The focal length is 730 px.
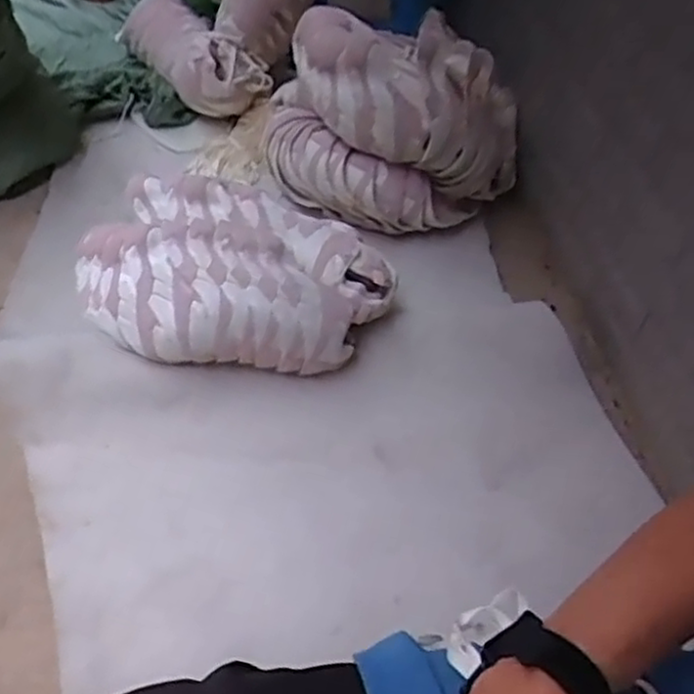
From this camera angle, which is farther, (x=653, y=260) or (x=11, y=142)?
(x=11, y=142)

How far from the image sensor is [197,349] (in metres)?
0.992

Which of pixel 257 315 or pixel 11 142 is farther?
pixel 11 142

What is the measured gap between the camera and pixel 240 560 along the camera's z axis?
891mm

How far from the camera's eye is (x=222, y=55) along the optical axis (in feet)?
4.638

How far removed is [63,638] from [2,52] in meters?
0.972

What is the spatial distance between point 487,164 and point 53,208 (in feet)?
2.488

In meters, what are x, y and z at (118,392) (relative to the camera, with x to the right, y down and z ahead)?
(-0.312, 0.062, 0.996)

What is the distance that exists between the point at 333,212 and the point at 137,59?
673 millimetres

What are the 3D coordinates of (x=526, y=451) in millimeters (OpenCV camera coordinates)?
(258, 150, 1047)

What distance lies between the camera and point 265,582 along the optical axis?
2.862ft

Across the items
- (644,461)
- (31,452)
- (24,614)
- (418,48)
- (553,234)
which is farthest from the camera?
(553,234)

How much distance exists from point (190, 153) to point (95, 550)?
834 mm

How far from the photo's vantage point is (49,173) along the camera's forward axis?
4.474 ft

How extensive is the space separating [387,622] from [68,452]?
1.504 feet

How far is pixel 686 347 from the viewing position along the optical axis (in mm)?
903

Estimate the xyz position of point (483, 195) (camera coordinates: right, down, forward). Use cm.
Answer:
(24.9, -27.8, 133.1)

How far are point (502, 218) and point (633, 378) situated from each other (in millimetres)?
444

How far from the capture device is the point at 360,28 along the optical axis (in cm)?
121.3

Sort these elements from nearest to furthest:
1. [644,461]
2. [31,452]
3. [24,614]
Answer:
[24,614]
[31,452]
[644,461]

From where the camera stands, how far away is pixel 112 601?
0.826 meters

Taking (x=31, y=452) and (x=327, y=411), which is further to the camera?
(x=327, y=411)

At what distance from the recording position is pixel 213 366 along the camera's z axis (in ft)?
3.382
